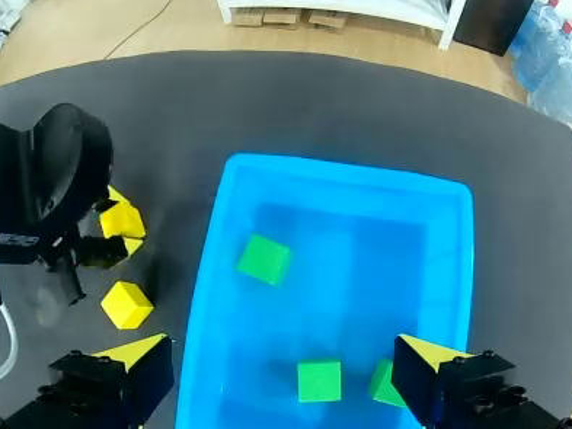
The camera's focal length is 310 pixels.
Turn the picture a quarter turn counterclockwise: would the green cube at (265, 258) be below or above the yellow cube at (120, 220)? Format: JSON
Answer:
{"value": "above"}
Which has fewer pixel columns between it and the image's right edge: the green cube at (265, 258) or the yellow cube at (120, 220)? Format: JSON
Answer:
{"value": "the green cube"}
